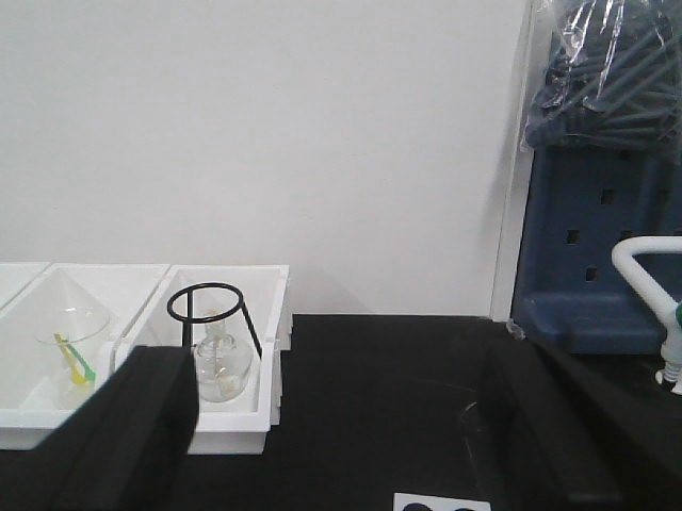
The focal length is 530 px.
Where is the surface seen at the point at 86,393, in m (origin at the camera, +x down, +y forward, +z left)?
(0.174, 0.606, 0.290)

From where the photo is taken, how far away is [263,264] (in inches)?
29.84

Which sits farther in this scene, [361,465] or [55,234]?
[55,234]

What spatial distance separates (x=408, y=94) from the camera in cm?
66.0

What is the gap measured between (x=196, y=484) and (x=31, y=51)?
1.765 feet

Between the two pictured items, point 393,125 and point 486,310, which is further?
point 486,310

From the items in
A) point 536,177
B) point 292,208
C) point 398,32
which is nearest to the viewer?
point 398,32

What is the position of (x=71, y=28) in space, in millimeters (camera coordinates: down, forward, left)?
(-252, 635, 322)

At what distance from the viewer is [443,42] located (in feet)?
2.081

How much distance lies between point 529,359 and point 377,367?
0.584 m

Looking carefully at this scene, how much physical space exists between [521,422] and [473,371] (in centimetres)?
60.8

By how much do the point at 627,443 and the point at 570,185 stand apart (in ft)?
2.135

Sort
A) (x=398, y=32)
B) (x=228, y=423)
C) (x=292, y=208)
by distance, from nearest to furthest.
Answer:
(x=228, y=423)
(x=398, y=32)
(x=292, y=208)

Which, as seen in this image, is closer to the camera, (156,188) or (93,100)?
(93,100)

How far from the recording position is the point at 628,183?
667 millimetres

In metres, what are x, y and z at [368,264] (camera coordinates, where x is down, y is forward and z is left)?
(0.035, 0.755, -0.036)

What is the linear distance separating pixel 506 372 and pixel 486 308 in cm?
70.6

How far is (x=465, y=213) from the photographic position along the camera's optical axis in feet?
2.363

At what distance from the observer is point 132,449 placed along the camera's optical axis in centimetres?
7.6

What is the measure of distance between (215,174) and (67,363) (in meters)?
0.286

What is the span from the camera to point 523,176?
2.242 ft

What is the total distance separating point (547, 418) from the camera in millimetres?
87

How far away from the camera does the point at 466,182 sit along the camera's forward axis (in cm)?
70.3
